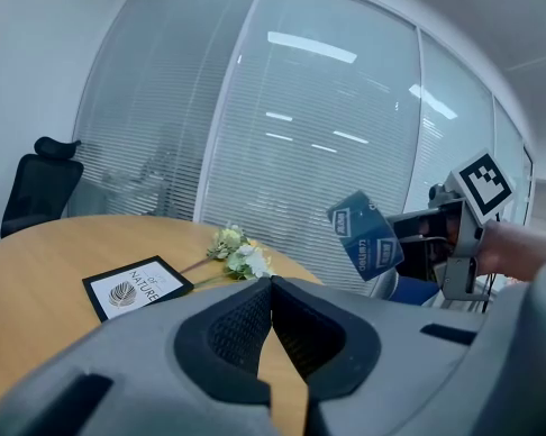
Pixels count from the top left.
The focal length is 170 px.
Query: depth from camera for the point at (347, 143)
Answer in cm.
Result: 73.9 centimetres
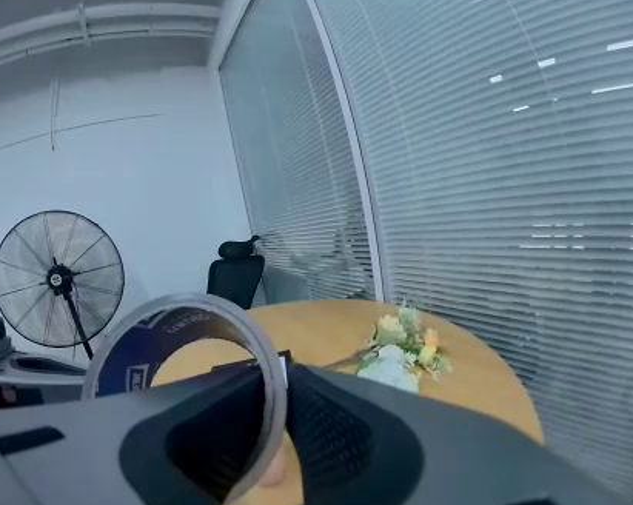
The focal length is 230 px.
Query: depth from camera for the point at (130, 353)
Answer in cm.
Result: 9.7 centimetres
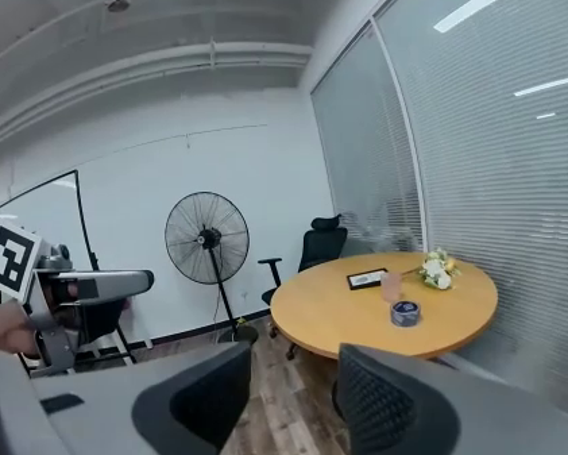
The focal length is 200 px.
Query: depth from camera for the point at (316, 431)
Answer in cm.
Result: 75.0 centimetres
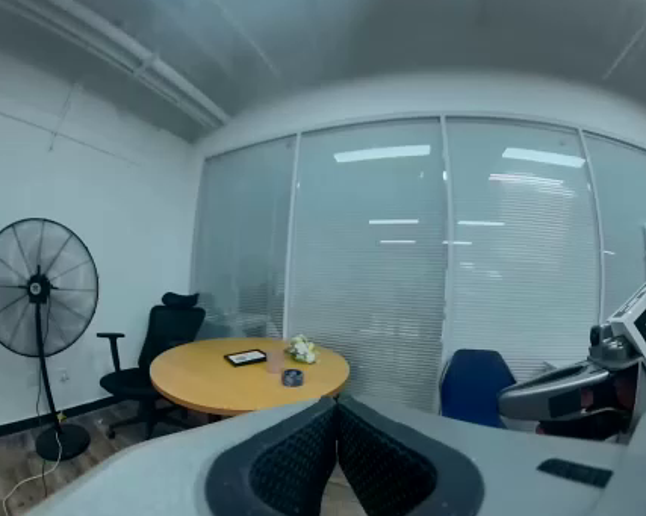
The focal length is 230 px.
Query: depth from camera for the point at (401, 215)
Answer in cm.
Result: 141.2 centimetres
